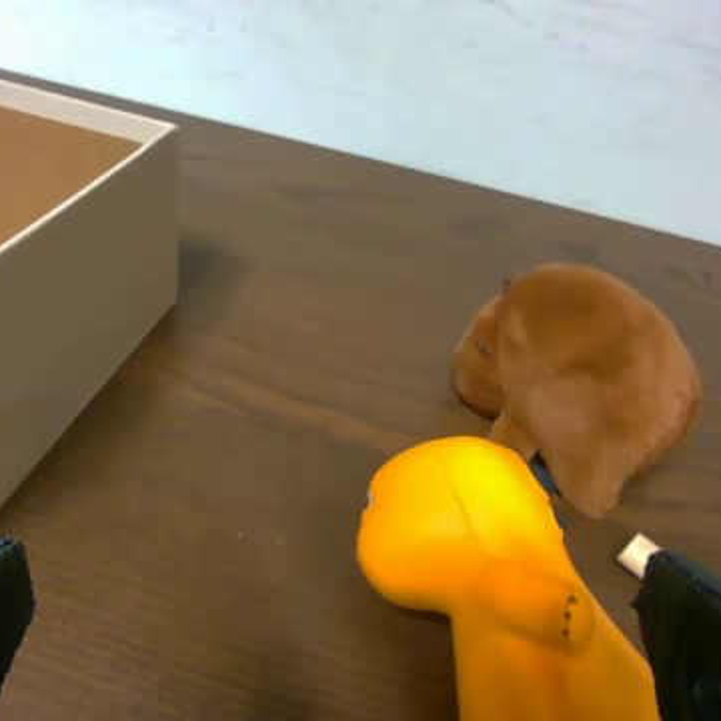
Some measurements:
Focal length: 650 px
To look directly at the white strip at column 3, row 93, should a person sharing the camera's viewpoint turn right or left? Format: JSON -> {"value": "left"}
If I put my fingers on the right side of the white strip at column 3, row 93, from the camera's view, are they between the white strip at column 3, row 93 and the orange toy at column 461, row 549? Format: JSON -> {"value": "yes"}
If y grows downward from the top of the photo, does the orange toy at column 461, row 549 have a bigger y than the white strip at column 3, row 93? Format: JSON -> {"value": "yes"}
